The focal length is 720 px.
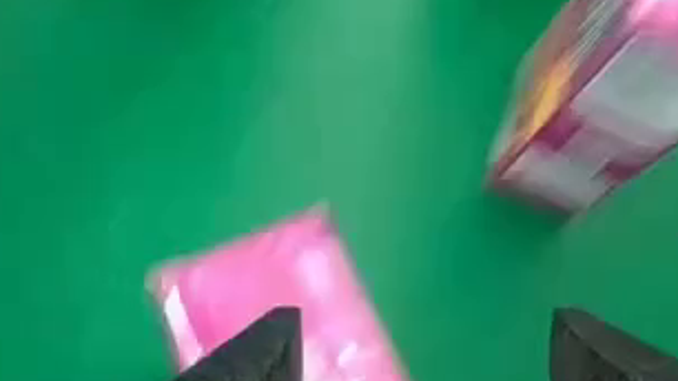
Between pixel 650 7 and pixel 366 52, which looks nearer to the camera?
pixel 650 7

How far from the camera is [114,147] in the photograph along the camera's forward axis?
28.3 cm

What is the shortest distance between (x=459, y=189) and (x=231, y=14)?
0.12 metres

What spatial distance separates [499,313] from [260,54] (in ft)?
0.48

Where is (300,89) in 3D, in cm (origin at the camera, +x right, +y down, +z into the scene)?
(-1.6, -4.2, 30.5)

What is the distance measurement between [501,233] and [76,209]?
6.64 inches

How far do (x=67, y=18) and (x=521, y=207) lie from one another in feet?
0.67

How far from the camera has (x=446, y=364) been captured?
27.5cm

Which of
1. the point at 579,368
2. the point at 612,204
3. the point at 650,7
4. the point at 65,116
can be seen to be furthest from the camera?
the point at 612,204

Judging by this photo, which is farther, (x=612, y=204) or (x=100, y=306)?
(x=612, y=204)

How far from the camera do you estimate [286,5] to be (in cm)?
31.8

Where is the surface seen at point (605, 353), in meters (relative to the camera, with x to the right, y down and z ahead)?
(0.033, 0.020, 0.086)

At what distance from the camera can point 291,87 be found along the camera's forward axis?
0.30m

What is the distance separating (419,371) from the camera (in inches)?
10.72

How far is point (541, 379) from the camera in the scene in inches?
10.98

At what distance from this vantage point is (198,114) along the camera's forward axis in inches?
11.56

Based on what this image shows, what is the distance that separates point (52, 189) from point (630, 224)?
9.40 inches

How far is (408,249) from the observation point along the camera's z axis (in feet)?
0.95

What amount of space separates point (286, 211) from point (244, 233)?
0.02m

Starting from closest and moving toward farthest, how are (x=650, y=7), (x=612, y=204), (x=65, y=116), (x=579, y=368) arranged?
(x=579, y=368) → (x=650, y=7) → (x=65, y=116) → (x=612, y=204)

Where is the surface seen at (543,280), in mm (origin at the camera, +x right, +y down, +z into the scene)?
(85, 37, 294)

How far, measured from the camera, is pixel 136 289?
265 millimetres

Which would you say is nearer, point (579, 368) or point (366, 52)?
point (579, 368)
